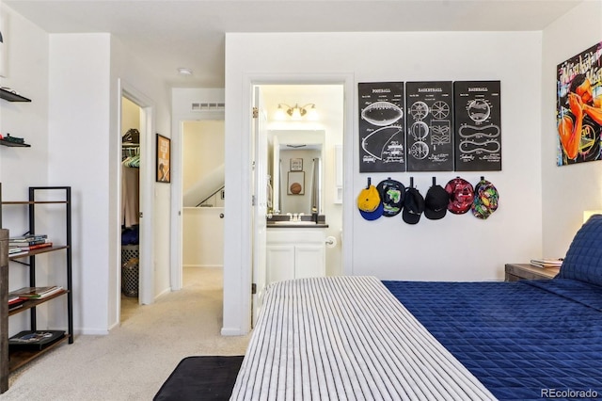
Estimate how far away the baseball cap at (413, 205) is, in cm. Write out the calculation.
Opposite edges: (415, 187), (409, 224)
Physical span ≈ 28.8 cm
Apparent span = √((415 - 409)² + (224 - 187)²) = 37 px
Focal length ≈ 330 px
Distance from the camera = focal length × physical span / apparent span = 330 × 28.8 / 37 = 256.9 cm
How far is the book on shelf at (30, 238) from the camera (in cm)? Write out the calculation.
Opposite edges: (9, 239), (47, 237)
Physical span ≈ 26.1 cm
Apparent span = √((47 - 9)² + (239 - 237)²) = 38 px
Distance from the camera = focal length × physical span / apparent span = 330 × 26.1 / 38 = 226.7 cm
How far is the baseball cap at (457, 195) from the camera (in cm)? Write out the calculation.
Opposite edges: (459, 176), (459, 214)
Physical span ≈ 29.3 cm
Apparent span = 214 - 176 = 38 px
Distance from the camera = focal length × physical span / apparent span = 330 × 29.3 / 38 = 254.4 cm
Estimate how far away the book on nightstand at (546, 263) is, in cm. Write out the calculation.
Opposite edges: (529, 263), (562, 262)
Physical span ≈ 21.9 cm
Apparent span = √((562 - 529)² + (263 - 262)²) = 33 px
Distance from the camera = focal length × physical span / apparent span = 330 × 21.9 / 33 = 219.0 cm
